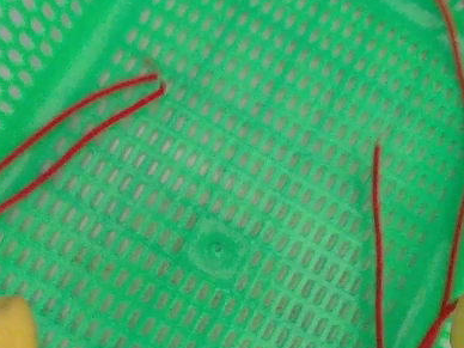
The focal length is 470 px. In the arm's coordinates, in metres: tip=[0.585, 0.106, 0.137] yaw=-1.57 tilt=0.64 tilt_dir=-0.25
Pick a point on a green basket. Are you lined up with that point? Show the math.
Green basket: at (190, 264)
Going straight down, the gripper lands at: (194, 270)
Gap right in the image ≈ -0.002 m
Gap up in the image ≈ 0.002 m
Image right, in the arm's axes = (cos(yaw), sin(yaw)) = (cos(-1.57), sin(-1.57)) = (0.001, -1.000)
Image up, in the arm's axes = (-sin(yaw), cos(yaw)) = (1.000, 0.001)
Move = gap right * image right + gap up * image up = -0.002 * (0.001, -1.000) + 0.002 * (1.000, 0.001) = (0.002, 0.002) m
New position = tip + move = (0.585, 0.106) + (0.002, 0.002) = (0.587, 0.108) m
Length of the move = sqrt(0.002^2 + 0.002^2) = 0.003 m
Lined up (within 0.02 m)? 0.003 < 0.02, so yes
